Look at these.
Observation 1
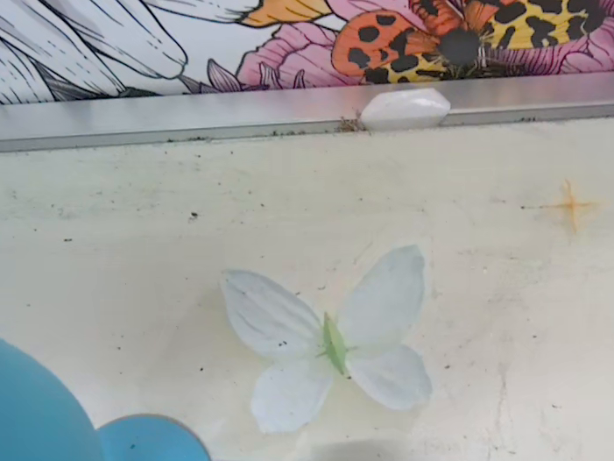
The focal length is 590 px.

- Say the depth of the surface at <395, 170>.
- 33.3 centimetres
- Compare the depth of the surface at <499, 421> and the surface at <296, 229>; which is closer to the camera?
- the surface at <499, 421>
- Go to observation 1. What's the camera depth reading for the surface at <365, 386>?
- 28.6 centimetres
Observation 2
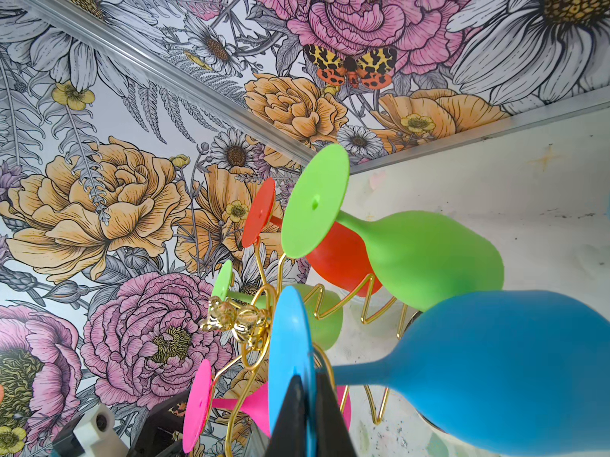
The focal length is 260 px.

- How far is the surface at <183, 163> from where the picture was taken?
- 67.1 centimetres
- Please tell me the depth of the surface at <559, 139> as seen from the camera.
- 32.9 centimetres
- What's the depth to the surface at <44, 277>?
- 55.8 centimetres
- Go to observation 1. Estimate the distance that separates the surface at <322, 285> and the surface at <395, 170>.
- 7.4 centimetres
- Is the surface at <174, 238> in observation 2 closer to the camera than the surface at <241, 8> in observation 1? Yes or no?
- no
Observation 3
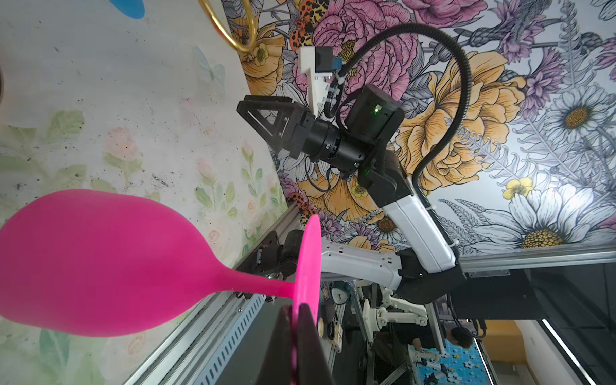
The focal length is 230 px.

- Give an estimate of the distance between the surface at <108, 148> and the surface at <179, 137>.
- 13.1 centimetres
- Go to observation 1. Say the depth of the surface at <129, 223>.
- 34.5 centimetres
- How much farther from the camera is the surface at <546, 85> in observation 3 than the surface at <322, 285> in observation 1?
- 27.8 centimetres
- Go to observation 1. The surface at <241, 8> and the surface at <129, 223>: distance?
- 11.9 centimetres
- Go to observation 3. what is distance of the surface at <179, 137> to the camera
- 43.2 centimetres
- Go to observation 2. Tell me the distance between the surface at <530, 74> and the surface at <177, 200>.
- 71.4 centimetres
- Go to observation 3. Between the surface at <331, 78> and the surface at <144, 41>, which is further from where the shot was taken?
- the surface at <144, 41>
